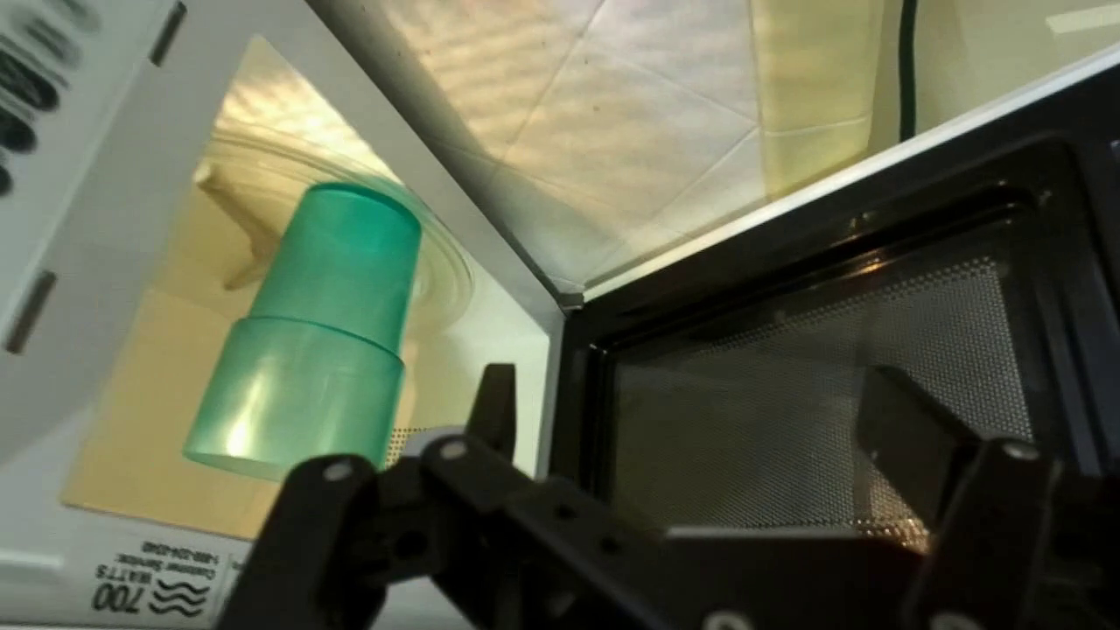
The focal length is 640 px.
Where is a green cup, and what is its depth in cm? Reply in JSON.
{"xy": [302, 359], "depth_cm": 28.0}
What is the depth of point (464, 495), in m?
0.10
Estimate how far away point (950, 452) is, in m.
0.12
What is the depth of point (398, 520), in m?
0.11
